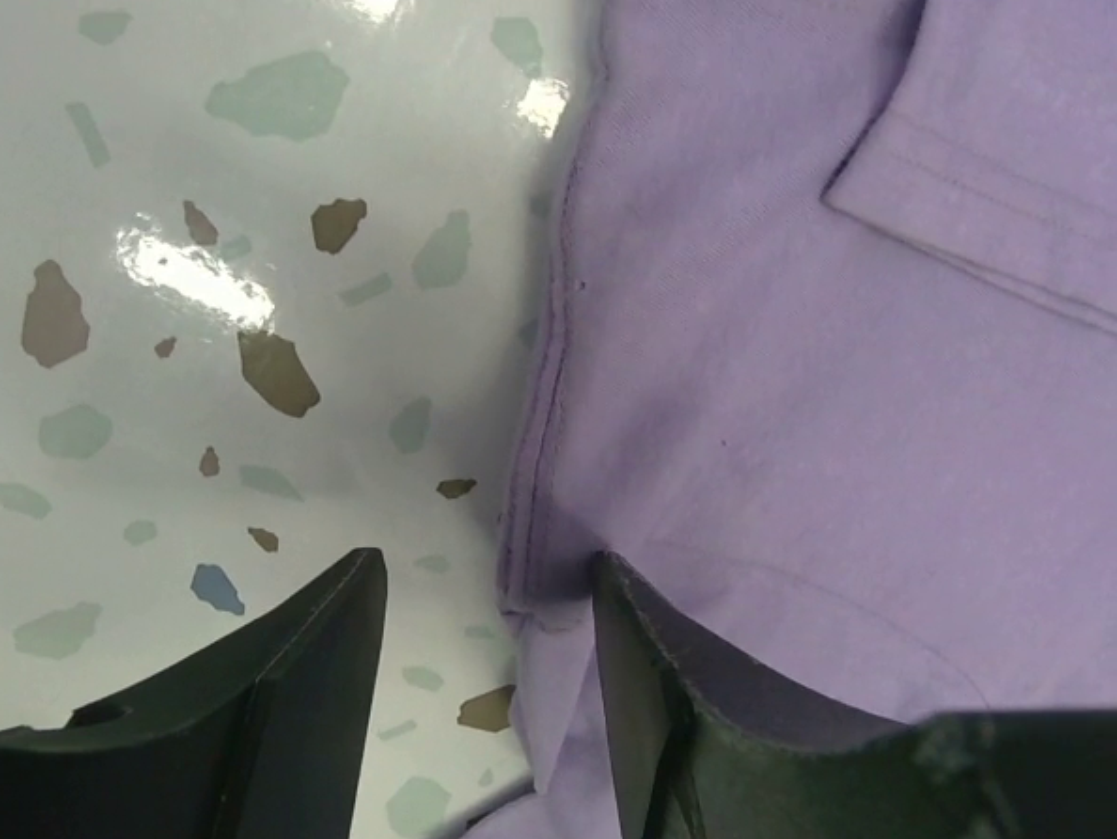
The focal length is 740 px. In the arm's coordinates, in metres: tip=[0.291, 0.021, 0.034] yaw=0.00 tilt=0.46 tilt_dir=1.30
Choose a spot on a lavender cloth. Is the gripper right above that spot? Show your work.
Lavender cloth: at (826, 386)
Spot straight below the gripper: (476, 506)
Offset right in the image ≈ 0.083 m
Offset up in the image ≈ 0.027 m
Image right, in the arm's axes = (cos(yaw), sin(yaw)) = (cos(0.00), sin(0.00)) = (1.000, 0.000)
Image up, in the arm's axes = (-sin(yaw), cos(yaw)) = (0.000, 1.000)
Move = offset right × image right + offset up × image up = 0.083 × (1.000, 0.000) + 0.027 × (0.000, 1.000) = (0.083, 0.027) m
Goal = tip + move = (0.291, 0.021) + (0.083, 0.027) = (0.374, 0.048) m
Length of the move = √(0.083² + 0.027²) = 0.087 m
Lined up (within 0.02 m)? 0.087 ≥ 0.02, so no
